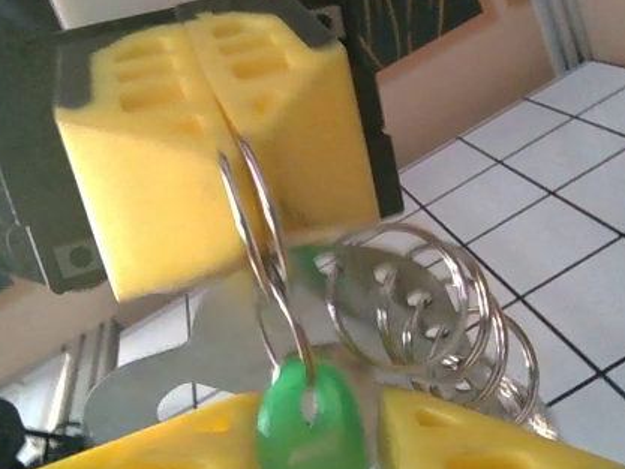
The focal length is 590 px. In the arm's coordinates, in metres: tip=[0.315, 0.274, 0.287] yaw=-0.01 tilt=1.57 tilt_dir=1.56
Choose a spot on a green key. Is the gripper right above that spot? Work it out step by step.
Green key: at (315, 468)
Where the gripper would land: (324, 422)
Offset right in the image ≈ 0.000 m
Offset up in the image ≈ -0.012 m
Image right, in the arm's axes = (cos(yaw), sin(yaw)) = (cos(-0.01), sin(-0.01)) = (1.000, -0.010)
Image up, in the arm's axes = (-sin(yaw), cos(yaw)) = (0.010, 1.000)
Move = offset right × image right + offset up × image up = 0.000 × (1.000, -0.010) + (-0.012) × (0.010, 1.000) = (0.000, -0.012) m
Target = tip + move = (0.315, 0.274) + (0.000, -0.012) = (0.315, 0.262) m
Length of the move = √(0.000² + (-0.012)²) = 0.012 m
Lined up (within 0.02 m)? 0.012 < 0.02, so yes
